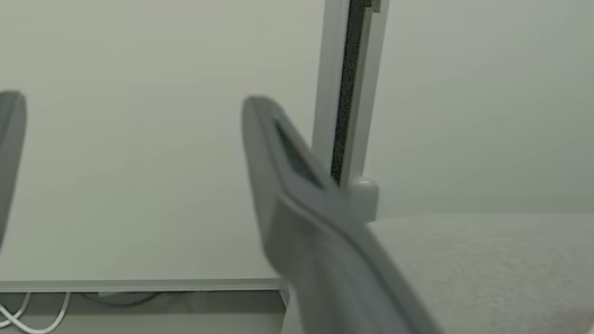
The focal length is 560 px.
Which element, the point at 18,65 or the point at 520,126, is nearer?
the point at 18,65

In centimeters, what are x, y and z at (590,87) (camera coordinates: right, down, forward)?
(36.2, -10.6, 80.6)

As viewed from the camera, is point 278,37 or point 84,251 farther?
point 84,251

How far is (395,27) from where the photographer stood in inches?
27.95

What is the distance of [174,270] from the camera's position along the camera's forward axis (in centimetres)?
80.1

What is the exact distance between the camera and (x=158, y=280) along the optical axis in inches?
31.61

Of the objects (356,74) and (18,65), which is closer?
(18,65)

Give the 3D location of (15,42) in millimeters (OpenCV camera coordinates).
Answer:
(-333, -146, 593)

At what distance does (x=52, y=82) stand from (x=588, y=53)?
0.67 meters

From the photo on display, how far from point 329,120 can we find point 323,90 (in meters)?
0.04

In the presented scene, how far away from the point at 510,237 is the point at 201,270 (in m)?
0.45

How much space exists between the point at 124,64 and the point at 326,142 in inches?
11.22

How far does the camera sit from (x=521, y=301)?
417 millimetres

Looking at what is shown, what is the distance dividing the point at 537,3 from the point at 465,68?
10.9 centimetres

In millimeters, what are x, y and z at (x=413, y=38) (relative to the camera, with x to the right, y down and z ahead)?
(139, -159, 722)

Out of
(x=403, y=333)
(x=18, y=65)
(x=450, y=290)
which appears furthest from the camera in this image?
(x=18, y=65)

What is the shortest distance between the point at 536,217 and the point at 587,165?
379 mm

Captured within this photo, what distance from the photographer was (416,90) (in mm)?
757

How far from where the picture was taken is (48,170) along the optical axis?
68.1 centimetres

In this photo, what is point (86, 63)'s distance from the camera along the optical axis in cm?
62.9

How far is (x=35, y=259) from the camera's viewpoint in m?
0.74

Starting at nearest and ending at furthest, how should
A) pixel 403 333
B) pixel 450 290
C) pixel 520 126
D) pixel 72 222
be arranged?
pixel 403 333 < pixel 450 290 < pixel 72 222 < pixel 520 126

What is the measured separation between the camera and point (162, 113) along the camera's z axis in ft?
2.25
